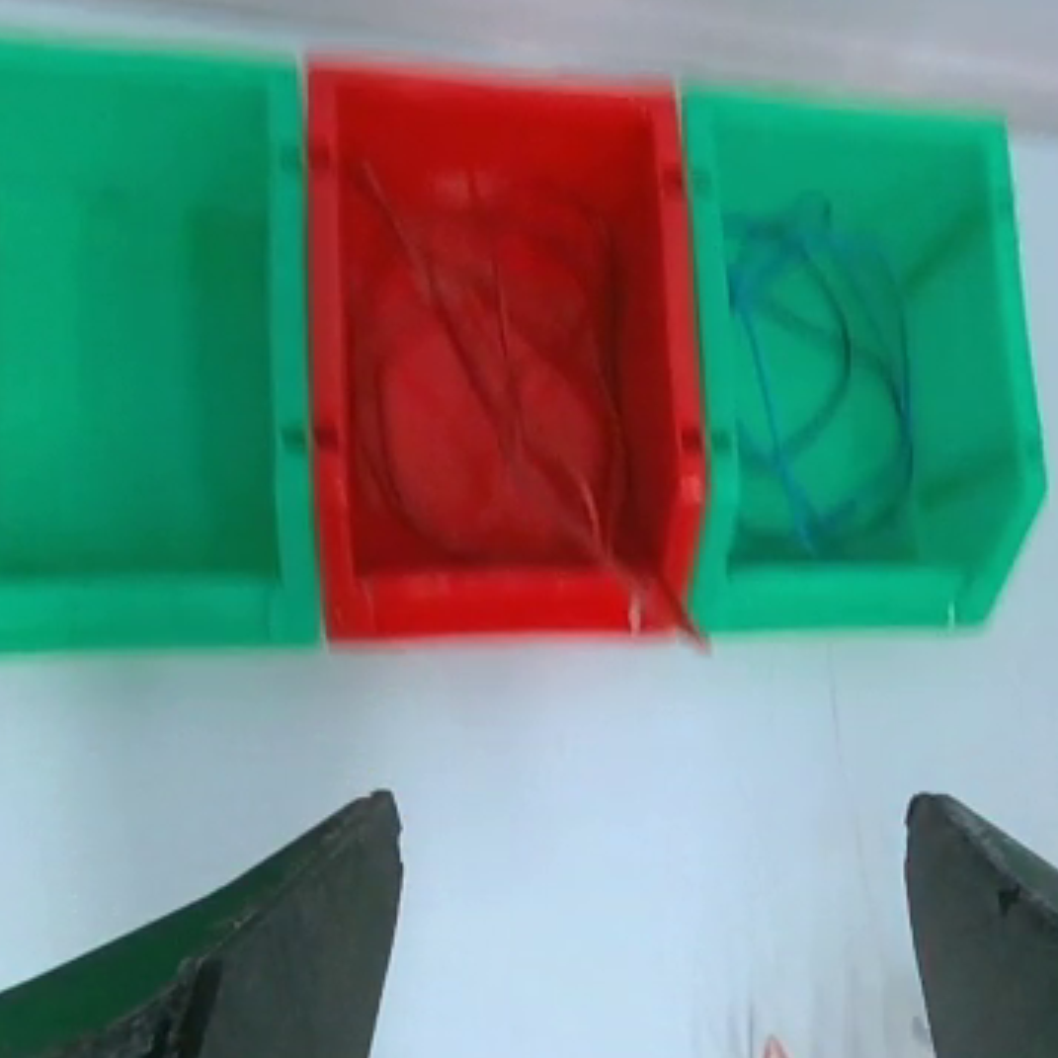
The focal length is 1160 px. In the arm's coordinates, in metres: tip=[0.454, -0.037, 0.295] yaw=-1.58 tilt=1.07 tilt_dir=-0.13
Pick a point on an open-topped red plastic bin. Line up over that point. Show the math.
Open-topped red plastic bin: pixel (505, 318)
Spot straight below the gripper: (493, 862)
Error right in the picture ≈ 0.000 m
Error up in the picture ≈ 0.204 m
Picture right, in the arm's axes = (cos(yaw), sin(yaw)) = (cos(-1.58), sin(-1.58)) = (-0.009, -1.000)
Picture up, in the arm's axes = (-sin(yaw), cos(yaw)) = (1.000, -0.009)
Move = error right · picture right + error up · picture up = 0.000 · (-0.009, -1.000) + 0.204 · (1.000, -0.009) = (0.204, -0.002) m
Target = tip + move = (0.454, -0.037) + (0.204, -0.002) = (0.658, -0.039) m
Length of the move = √(0.204² + (-0.002)²) = 0.204 m
Lined up before the move (within 0.02 m)? 0.204 ≥ 0.02, so no
